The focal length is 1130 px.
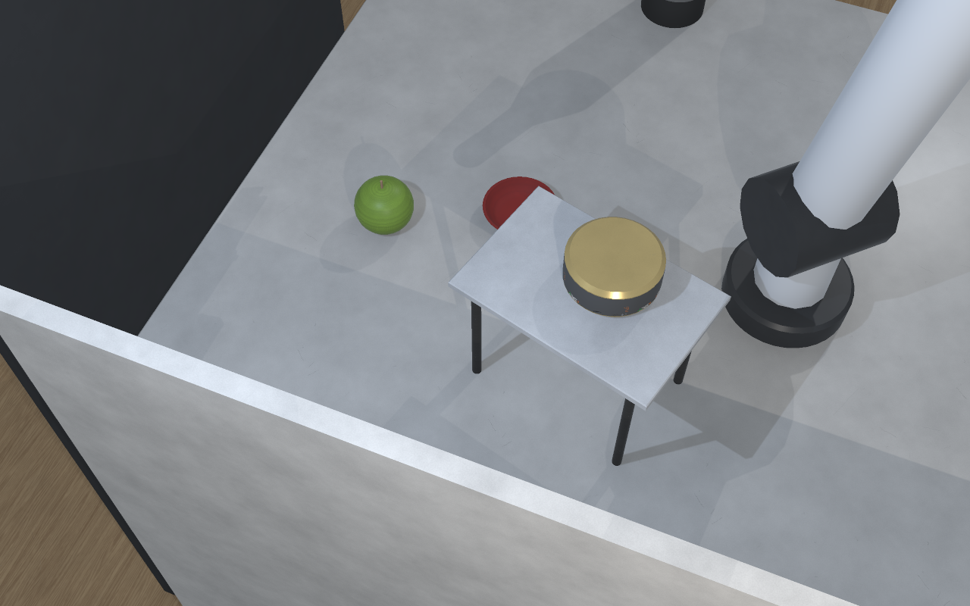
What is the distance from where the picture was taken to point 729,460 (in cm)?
104.0

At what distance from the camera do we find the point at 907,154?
87.8 cm

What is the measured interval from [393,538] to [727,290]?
414 millimetres

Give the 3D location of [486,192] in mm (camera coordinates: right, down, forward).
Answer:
(2, -116, 1192)

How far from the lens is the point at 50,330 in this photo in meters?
0.870

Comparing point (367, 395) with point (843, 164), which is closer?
point (843, 164)

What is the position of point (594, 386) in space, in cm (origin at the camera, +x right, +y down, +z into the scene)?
(10.5, 8.0, 108.3)

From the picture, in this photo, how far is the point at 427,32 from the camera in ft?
4.424

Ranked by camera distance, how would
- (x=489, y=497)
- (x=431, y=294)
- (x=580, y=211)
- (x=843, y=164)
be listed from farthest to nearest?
(x=431, y=294) > (x=580, y=211) > (x=843, y=164) > (x=489, y=497)

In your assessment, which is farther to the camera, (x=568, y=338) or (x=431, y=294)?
(x=431, y=294)

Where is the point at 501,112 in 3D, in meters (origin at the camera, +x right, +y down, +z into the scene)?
(0.018, -0.215, 1.278)

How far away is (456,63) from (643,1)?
0.241 m

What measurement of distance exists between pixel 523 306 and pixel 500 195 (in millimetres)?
272

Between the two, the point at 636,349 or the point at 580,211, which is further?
the point at 580,211

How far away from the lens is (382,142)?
125.4 cm

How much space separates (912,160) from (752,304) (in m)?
0.299

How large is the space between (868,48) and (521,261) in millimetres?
329

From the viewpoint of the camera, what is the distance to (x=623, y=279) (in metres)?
0.930

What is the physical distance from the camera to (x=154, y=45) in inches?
51.08

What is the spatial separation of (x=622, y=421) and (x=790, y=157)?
436 millimetres

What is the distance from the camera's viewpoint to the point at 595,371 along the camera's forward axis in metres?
0.922

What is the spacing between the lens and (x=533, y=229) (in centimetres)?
100.2

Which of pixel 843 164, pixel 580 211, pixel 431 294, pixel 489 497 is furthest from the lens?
pixel 431 294
